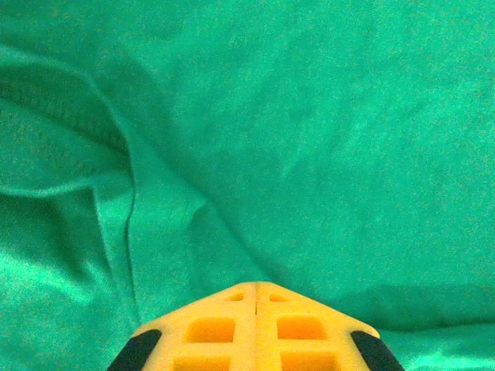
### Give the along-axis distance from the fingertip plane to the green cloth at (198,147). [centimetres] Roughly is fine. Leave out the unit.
4

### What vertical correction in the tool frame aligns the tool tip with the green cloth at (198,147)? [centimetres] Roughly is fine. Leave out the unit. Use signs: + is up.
4

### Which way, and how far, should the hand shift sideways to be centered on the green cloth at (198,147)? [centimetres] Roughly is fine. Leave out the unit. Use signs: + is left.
2

